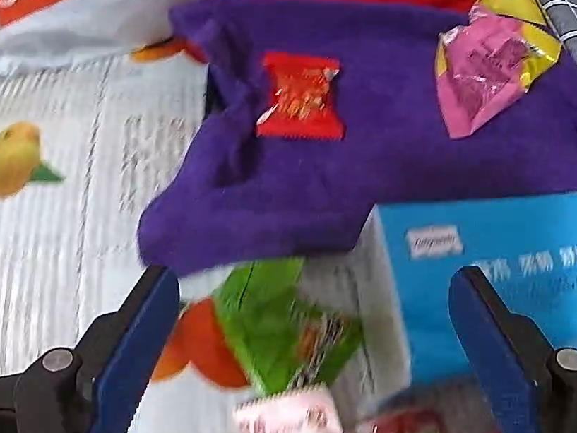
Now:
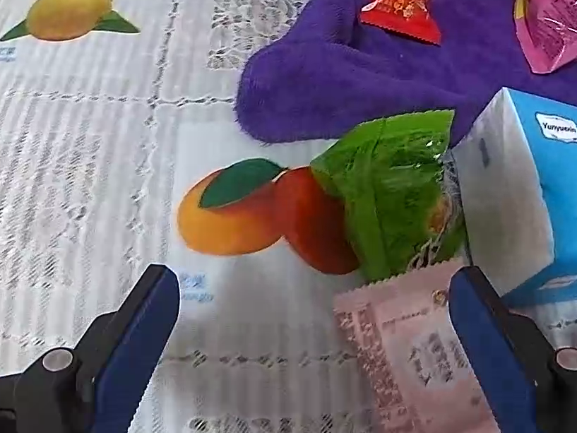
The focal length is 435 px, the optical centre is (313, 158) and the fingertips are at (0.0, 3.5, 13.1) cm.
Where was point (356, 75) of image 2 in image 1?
[231, 220]
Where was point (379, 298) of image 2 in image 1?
[266, 413]
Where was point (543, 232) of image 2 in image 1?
[403, 357]
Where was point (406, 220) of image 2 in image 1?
[274, 356]
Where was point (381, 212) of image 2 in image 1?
[253, 351]
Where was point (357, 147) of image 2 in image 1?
[230, 295]
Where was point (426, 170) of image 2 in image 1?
[282, 316]
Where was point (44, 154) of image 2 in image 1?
[5, 306]
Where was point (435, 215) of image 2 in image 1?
[300, 347]
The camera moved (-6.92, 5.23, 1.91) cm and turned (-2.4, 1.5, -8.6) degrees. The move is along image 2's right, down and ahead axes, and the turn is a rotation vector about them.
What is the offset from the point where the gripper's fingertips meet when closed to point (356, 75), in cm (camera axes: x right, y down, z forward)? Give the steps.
Match in image 1: (231, 220)
Lens distortion: small
With the camera's turn undone = (231, 220) rotated by (2.4, -1.5, 8.6) degrees = (213, 188)
Disparity in x = 213 − 356 = -143 px
Pixels from centre = 213 − 313 = -100 px
Depth = (focal length × move right − pixels from centre × move ahead) ÷ disparity = (435 × (-6.92) − (-100) × 1.91) ÷ (-143) = (-3010.2 − (-191)) ÷ (-143) = -2819.2 ÷ (-143) = 19.7 cm
Right of the camera = (x − centre x) × depth ÷ focal length = (356 − 313) × 19.7 ÷ 435 = 1.9 cm
Down from the camera = (y − centre y) × depth ÷ focal length = (75 − 158) × 19.7 ÷ 435 = -3.8 cm
From the fingertips = (right, down, depth) − fingertips = (1.9, -3.8, 19.7) − (0.0, 3.5, 13.1) = (1.9, -7.3, 6.6) cm
Between the fingers? no
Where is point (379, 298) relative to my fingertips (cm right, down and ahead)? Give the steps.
Match in image 1: (266, 413)
Lens distortion: too large to triangulate
Depth ≈ 16.0 cm
Right of the camera ≈ 2.6 cm
Down from the camera ≈ 5.4 cm
From the fingertips = (right, down, depth) − fingertips = (2.6, 5.4, 16.0) − (0.0, 3.5, 13.1) = (2.6, 1.9, 2.9) cm
Between the fingers? no
